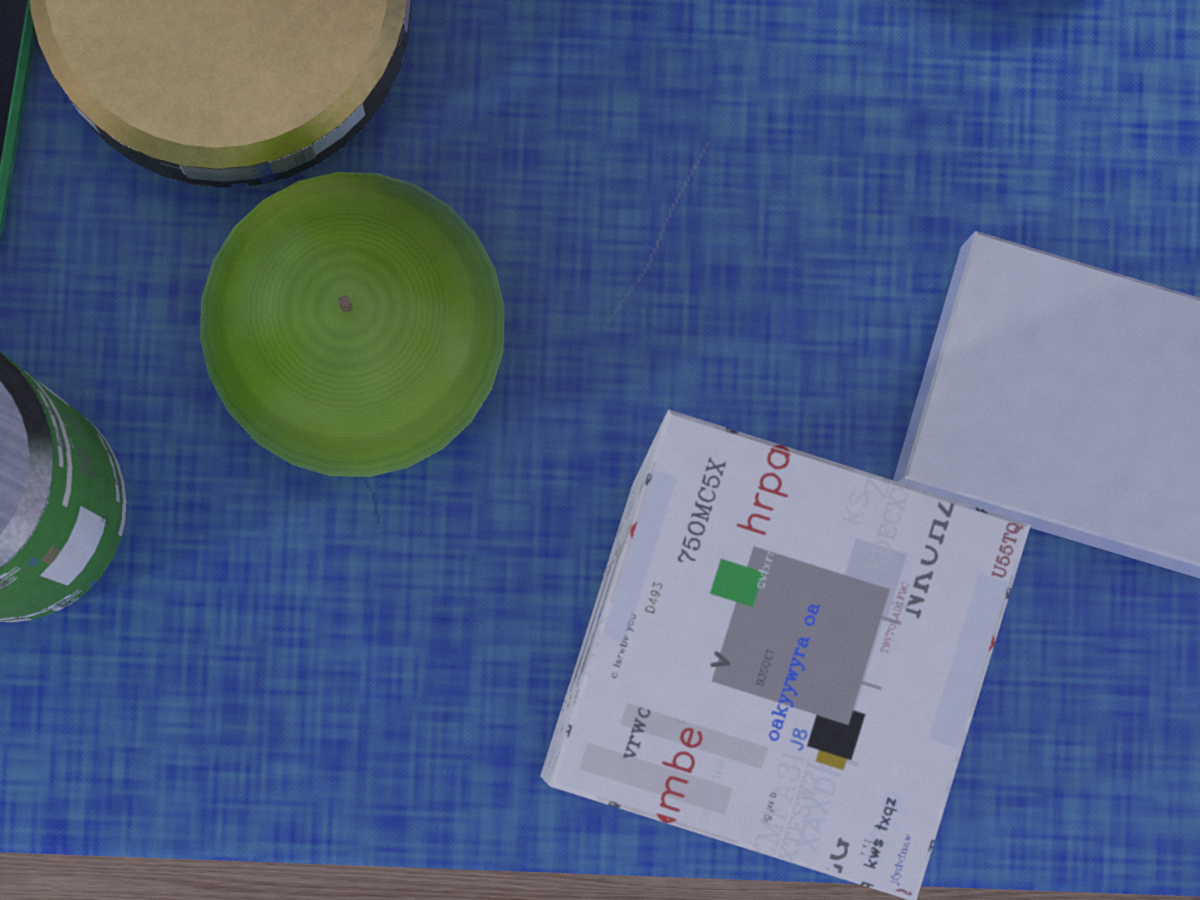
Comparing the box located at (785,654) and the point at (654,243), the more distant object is the point at (654,243).
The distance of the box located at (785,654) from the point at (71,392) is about 25 centimetres.
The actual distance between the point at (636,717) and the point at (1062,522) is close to 19 centimetres.
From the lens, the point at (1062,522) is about 76 centimetres away.
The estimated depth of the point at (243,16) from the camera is 76 centimetres.
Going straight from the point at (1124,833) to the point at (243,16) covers 27 centimetres.
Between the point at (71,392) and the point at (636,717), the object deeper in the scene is the point at (71,392).
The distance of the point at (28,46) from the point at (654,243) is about 15 centimetres.
